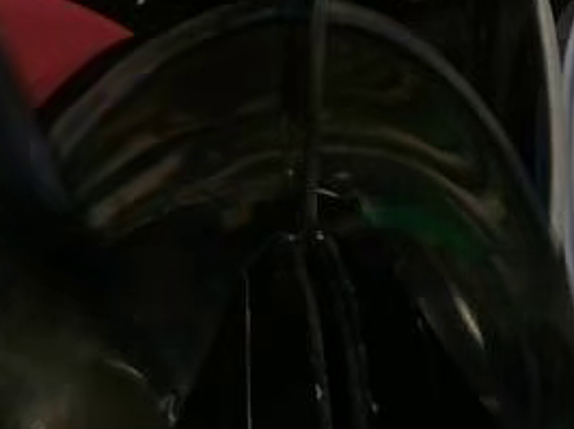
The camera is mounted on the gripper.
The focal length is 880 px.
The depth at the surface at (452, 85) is 15.8 cm.
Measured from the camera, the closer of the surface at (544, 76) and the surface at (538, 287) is the surface at (538, 287).
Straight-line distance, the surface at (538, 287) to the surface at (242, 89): 9.1 cm.
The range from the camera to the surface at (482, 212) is 17.3 cm.
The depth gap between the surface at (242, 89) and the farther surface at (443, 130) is 3.3 cm.
